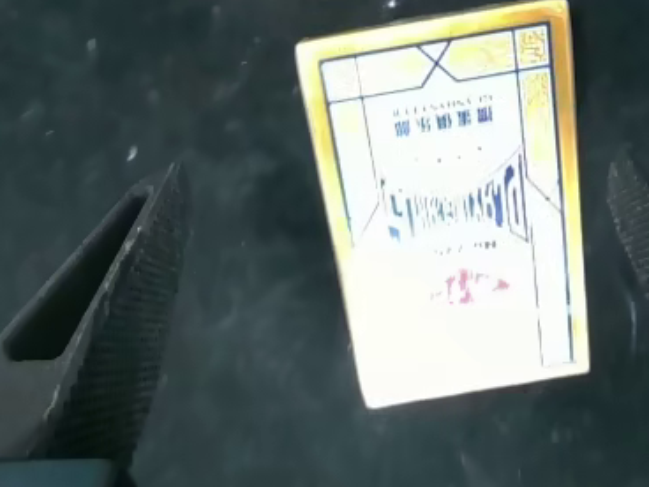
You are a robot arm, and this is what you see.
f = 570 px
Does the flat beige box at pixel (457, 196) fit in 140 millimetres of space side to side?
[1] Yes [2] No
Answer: 1
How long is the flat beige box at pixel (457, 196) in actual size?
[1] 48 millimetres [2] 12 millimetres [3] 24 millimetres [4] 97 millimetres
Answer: 4
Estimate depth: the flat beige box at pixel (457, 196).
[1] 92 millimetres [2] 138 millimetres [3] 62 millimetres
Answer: 2
